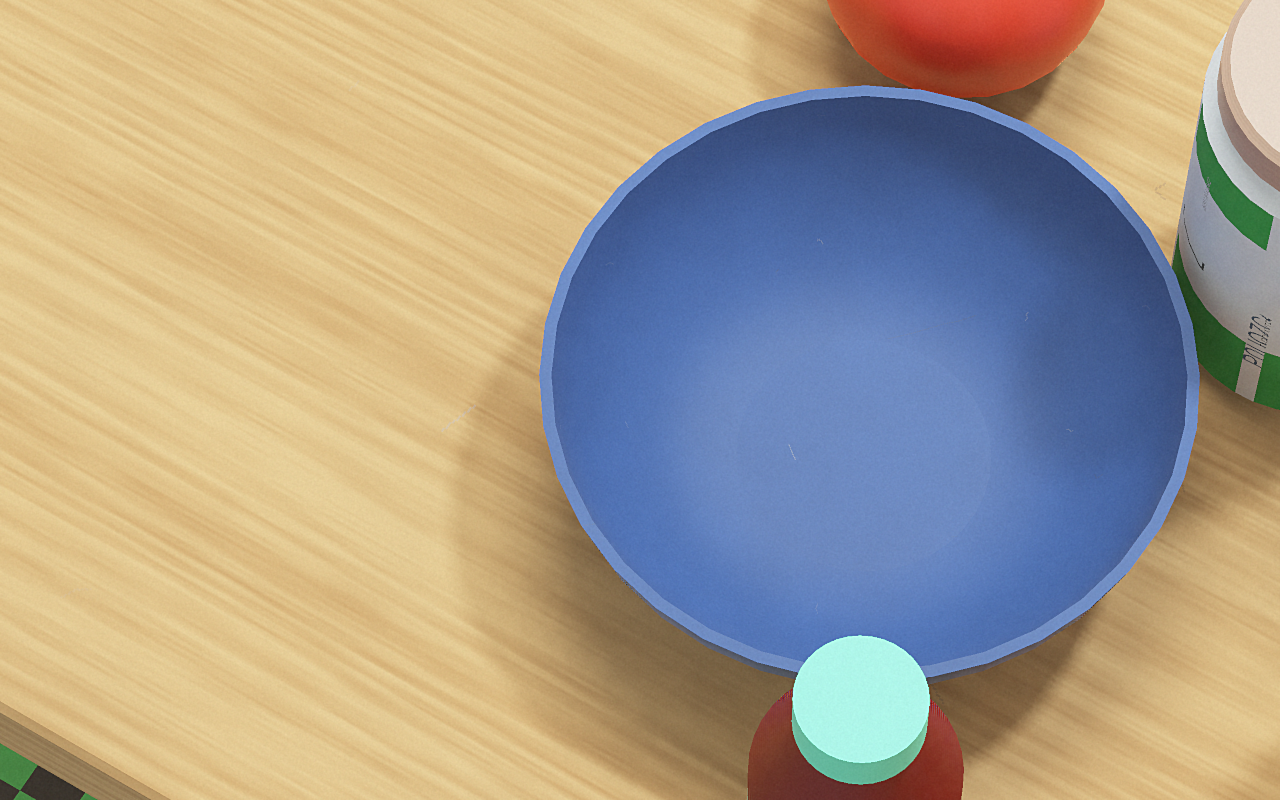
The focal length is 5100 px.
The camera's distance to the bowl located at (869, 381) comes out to 1.3 m.
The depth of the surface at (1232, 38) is 1.2 m.
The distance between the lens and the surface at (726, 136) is 1.3 m.
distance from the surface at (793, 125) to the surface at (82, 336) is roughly 0.2 m
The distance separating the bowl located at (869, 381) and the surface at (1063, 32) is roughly 0.1 m.
